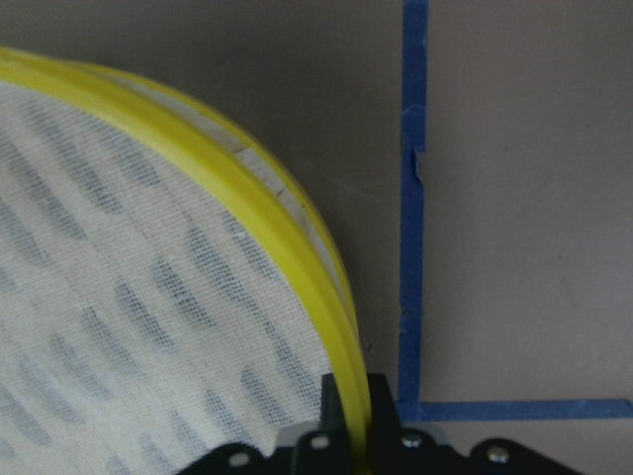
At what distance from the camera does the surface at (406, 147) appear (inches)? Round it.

8 inches

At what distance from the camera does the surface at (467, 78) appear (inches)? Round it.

8 inches

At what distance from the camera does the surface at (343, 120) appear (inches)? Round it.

8 inches

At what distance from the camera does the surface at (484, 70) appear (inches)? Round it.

8 inches

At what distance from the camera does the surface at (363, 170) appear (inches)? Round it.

8 inches

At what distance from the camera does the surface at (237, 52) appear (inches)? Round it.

8 inches

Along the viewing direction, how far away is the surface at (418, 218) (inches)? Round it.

8 inches

